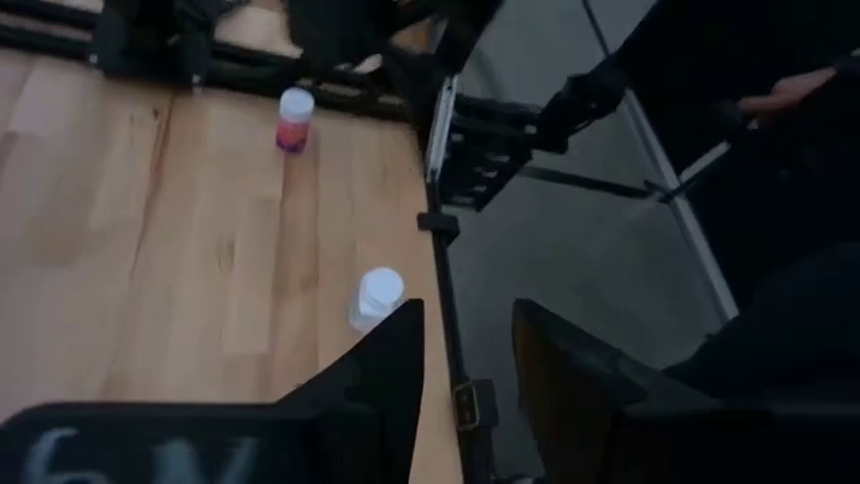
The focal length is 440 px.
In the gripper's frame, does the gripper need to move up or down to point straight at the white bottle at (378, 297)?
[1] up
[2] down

2

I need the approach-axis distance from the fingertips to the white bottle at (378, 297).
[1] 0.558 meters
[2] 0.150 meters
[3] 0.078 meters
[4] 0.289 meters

4

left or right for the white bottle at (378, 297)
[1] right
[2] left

2

